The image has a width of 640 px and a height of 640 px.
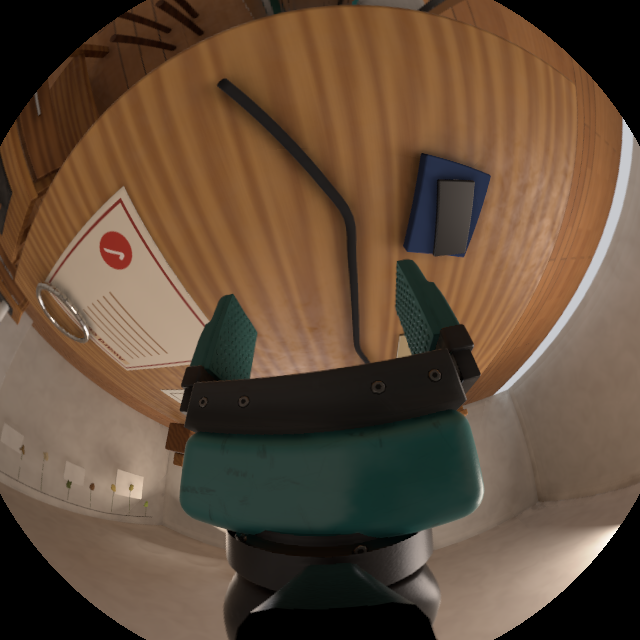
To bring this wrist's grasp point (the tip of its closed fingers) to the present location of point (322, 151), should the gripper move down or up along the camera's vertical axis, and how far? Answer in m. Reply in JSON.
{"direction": "up", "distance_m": 0.219}

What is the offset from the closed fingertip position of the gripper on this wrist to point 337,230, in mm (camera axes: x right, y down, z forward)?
(30, -133, 204)

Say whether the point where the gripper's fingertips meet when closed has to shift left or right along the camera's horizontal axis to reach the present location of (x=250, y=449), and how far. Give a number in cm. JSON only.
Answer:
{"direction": "left", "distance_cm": 1.9}

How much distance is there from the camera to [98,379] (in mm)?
2704

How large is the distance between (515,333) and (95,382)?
24.855 ft

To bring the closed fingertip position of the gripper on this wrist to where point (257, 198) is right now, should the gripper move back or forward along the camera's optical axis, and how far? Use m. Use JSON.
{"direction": "forward", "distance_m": 0.155}

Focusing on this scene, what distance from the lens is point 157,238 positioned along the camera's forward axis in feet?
1.010

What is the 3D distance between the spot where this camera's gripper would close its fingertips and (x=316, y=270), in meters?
0.273

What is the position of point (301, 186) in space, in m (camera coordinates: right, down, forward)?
(-0.027, -0.194, 0.278)

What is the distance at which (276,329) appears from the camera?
509 millimetres

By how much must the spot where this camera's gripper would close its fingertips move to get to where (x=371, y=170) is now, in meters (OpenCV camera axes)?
(0.076, -0.204, 0.130)

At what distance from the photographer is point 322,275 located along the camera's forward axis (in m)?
0.402

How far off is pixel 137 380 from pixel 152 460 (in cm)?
594.4

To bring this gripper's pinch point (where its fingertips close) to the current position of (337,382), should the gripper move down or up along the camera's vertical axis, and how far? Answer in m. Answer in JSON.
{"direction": "down", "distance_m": 0.031}

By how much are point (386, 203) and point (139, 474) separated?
270.33 inches

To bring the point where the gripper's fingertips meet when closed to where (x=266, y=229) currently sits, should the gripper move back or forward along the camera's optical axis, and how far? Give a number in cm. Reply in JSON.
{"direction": "forward", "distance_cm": 19.6}

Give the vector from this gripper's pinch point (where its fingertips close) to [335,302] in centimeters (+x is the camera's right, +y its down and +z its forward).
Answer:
(3.3, -2.4, 32.3)

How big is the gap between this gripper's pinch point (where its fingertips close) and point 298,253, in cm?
25.7

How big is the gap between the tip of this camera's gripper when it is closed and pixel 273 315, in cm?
35.8

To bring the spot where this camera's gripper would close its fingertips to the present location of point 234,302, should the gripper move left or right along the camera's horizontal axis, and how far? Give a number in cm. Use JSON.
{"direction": "left", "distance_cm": 4.9}
